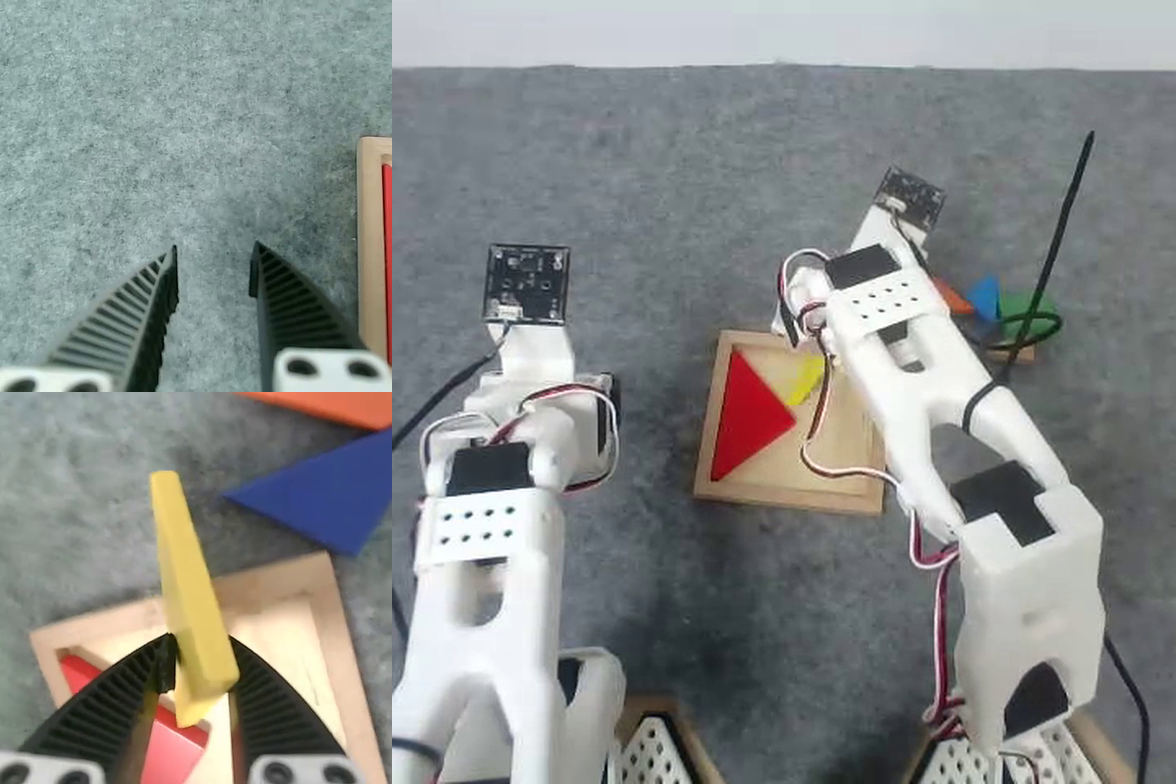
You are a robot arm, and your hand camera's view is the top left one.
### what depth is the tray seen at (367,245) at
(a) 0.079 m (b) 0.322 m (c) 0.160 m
c

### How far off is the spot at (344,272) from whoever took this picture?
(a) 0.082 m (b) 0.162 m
b

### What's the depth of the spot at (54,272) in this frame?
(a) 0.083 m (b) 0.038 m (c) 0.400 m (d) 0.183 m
d

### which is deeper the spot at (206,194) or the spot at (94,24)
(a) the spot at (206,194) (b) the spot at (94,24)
b

